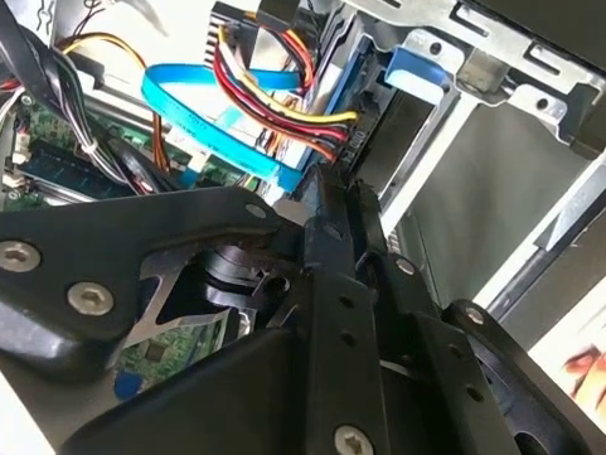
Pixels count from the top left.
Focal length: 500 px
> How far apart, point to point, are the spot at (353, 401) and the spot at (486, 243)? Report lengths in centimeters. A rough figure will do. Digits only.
17
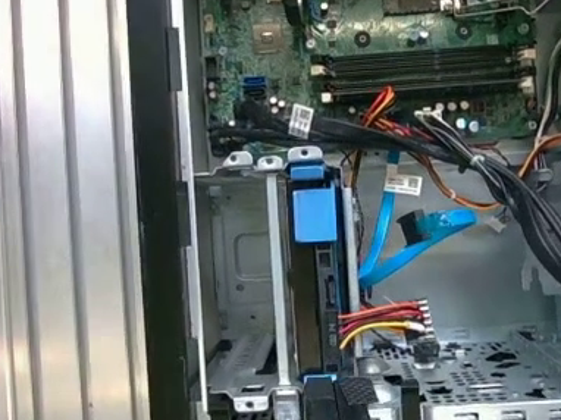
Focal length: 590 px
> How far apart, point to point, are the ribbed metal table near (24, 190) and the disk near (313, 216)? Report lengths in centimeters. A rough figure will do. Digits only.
29
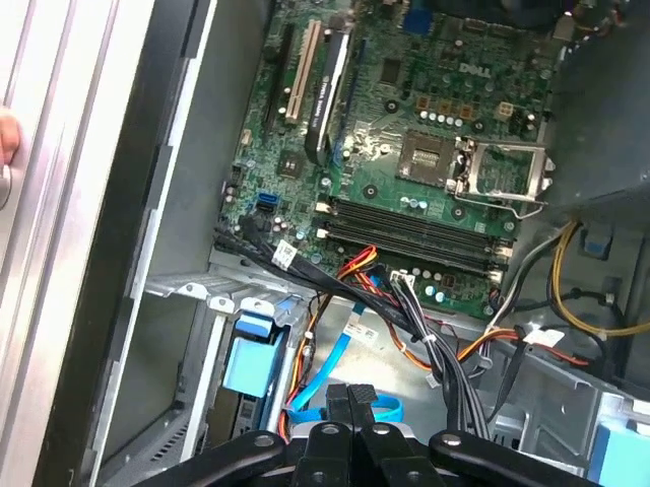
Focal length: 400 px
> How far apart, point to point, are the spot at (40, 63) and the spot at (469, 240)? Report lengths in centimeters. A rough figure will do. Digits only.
43
